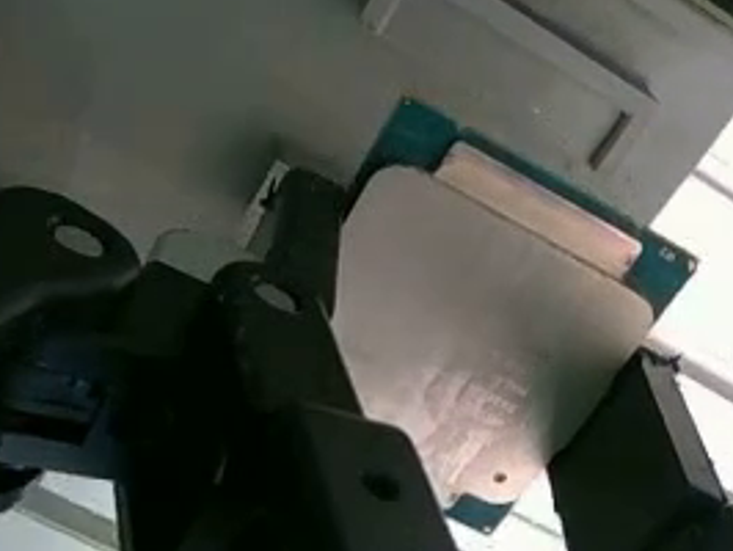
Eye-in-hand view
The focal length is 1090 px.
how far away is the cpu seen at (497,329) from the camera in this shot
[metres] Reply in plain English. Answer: I'd say 0.140 metres.
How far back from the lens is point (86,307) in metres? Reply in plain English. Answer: Roughly 0.101 metres from the viewpoint.
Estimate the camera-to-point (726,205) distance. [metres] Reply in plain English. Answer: Looks like 0.232 metres.
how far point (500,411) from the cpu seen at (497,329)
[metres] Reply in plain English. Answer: Around 0.013 metres.
